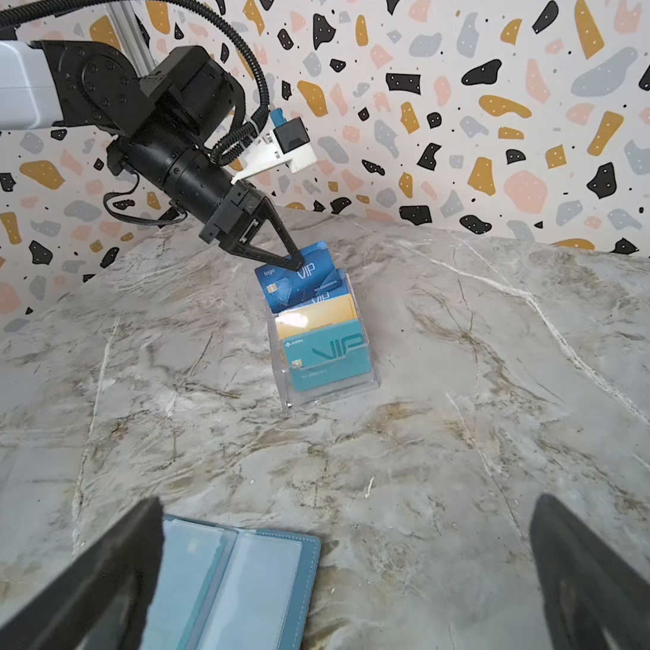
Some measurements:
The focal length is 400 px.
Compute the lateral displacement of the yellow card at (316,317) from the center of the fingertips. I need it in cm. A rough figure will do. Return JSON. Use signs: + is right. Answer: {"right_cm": -3}
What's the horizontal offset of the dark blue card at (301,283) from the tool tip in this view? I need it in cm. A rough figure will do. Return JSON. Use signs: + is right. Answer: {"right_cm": -5}
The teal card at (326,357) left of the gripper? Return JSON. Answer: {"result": true}
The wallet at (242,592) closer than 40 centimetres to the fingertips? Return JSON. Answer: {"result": true}
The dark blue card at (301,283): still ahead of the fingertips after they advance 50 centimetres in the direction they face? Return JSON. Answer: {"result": false}
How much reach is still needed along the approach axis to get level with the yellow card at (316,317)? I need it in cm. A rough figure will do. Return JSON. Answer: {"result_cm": 32}
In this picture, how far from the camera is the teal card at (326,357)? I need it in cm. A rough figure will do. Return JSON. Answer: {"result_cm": 43}
